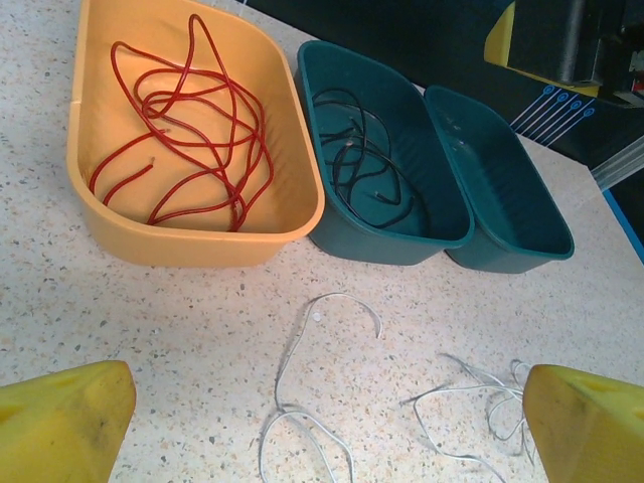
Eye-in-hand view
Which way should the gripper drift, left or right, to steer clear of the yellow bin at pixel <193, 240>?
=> right
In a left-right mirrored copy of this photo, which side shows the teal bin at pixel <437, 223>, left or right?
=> left
